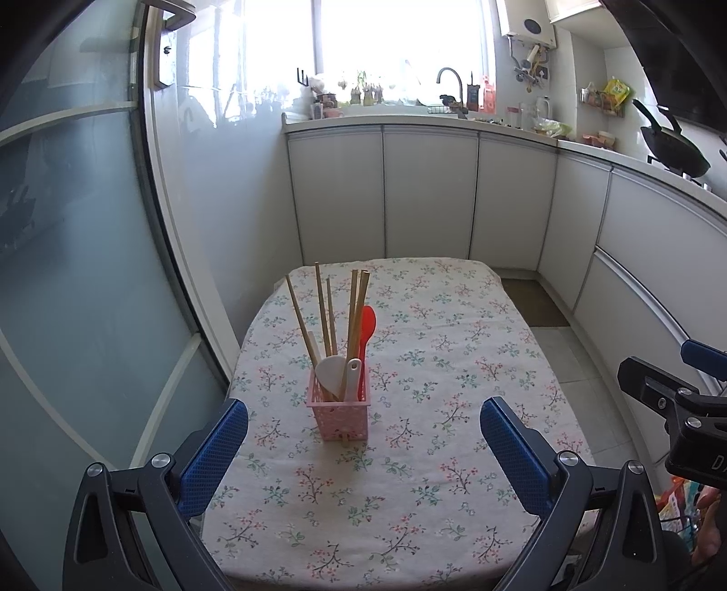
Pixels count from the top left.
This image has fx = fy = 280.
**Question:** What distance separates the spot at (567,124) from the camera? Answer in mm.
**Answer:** 894 mm or so.

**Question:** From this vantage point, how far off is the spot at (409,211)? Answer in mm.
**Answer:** 1160 mm from the camera.

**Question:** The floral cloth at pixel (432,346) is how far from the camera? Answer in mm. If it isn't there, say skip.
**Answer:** 546 mm, roughly.

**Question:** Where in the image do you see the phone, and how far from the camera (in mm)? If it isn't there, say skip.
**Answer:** skip

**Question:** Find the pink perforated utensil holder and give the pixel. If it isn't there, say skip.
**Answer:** (340,417)

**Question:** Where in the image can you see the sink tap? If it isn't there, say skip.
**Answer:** (460,89)

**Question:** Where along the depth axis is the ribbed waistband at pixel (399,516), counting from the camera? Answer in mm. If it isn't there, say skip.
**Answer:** skip

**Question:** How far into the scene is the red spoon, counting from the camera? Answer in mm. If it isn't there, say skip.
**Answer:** About 373 mm from the camera.

